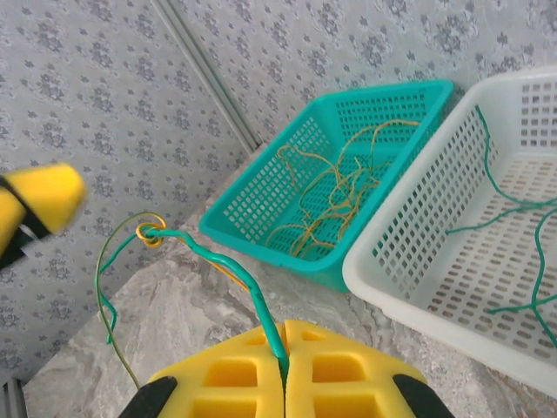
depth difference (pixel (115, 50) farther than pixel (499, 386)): 39.6 centimetres
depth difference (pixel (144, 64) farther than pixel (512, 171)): 29.3 centimetres
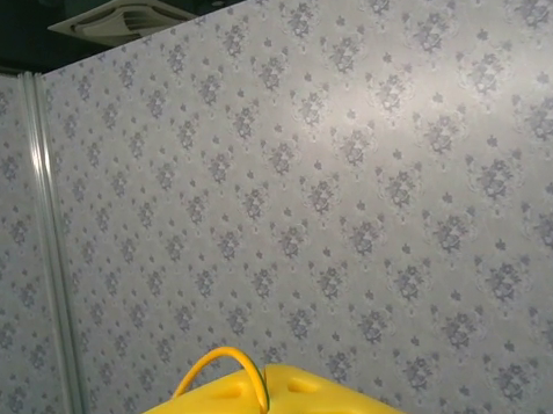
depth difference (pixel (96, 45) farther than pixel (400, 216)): 292.1 centimetres
